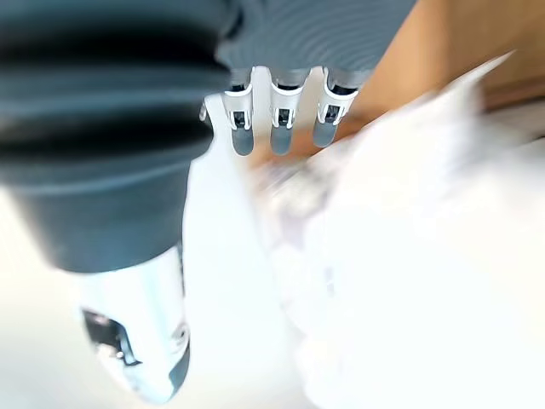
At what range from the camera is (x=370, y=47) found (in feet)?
0.259

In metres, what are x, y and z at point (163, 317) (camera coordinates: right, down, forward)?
(-0.026, 0.027, 0.067)

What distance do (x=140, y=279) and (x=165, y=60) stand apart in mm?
46

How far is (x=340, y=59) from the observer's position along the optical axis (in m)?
0.081

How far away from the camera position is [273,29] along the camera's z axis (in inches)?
2.53

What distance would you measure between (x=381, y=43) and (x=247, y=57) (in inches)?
1.66

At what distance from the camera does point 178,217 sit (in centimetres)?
6.3

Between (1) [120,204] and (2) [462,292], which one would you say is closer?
(1) [120,204]

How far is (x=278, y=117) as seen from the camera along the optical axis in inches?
6.57

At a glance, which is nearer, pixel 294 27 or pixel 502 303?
pixel 294 27

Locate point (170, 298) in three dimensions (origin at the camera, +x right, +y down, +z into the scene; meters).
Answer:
(-0.025, 0.022, 0.067)

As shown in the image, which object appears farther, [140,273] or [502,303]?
[502,303]

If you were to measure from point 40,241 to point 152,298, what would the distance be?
2.6 centimetres

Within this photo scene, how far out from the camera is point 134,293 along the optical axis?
0.061 metres

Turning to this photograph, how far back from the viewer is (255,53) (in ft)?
0.232

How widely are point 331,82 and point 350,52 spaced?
5.0 cm

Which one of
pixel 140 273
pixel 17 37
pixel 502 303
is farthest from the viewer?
pixel 502 303

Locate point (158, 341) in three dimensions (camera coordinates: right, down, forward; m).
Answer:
(-0.028, 0.034, 0.068)

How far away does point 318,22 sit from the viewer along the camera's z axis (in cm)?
6.5

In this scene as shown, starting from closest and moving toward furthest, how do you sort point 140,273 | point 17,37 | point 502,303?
point 17,37 < point 140,273 < point 502,303

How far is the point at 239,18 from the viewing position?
60mm

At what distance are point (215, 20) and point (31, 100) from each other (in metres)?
0.037
